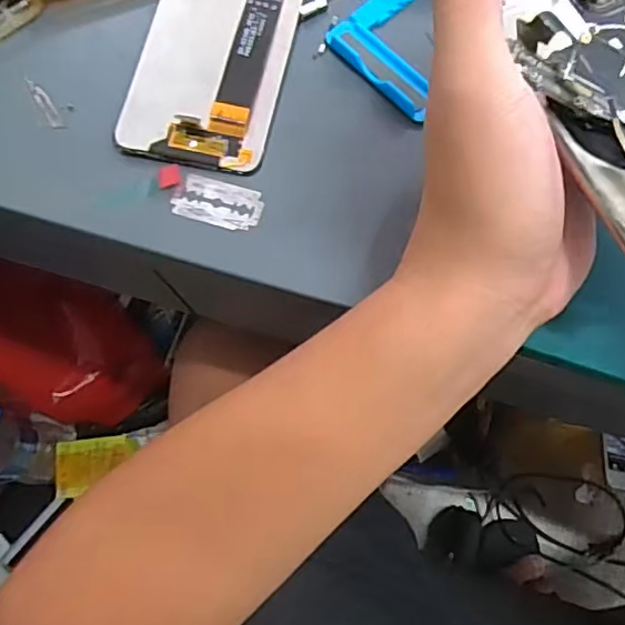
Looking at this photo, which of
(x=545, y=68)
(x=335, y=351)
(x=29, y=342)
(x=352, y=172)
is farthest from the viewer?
(x=29, y=342)

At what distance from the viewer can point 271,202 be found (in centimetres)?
30.0

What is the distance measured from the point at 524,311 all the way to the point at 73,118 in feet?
0.776

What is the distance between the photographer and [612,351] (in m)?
0.251

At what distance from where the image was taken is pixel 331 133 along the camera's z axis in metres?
0.311

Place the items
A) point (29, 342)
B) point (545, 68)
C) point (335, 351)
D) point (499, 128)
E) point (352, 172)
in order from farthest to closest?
point (29, 342) → point (352, 172) → point (335, 351) → point (545, 68) → point (499, 128)

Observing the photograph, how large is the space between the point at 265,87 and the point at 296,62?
0.85 inches

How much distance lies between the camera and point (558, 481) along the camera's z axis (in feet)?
2.992

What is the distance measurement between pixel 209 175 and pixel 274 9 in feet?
0.321

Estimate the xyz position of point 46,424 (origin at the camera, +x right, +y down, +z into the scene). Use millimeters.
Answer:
(-366, 154, 928)

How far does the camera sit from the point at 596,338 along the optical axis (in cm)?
25.3

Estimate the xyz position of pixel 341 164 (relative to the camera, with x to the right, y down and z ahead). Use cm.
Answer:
(1.5, -7.3, 30.9)

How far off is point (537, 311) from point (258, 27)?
0.204 meters

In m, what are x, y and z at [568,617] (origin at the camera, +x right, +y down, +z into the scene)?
(0.216, 0.256, 0.527)

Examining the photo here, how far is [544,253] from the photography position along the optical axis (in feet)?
0.672

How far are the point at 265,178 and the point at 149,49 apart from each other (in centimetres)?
8.9

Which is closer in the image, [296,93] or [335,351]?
[335,351]

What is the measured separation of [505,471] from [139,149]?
0.775 metres

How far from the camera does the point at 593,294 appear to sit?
0.839 ft

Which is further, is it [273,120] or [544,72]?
[273,120]

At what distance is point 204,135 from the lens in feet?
1.013

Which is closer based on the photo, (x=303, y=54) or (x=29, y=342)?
(x=303, y=54)

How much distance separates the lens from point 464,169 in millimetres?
194
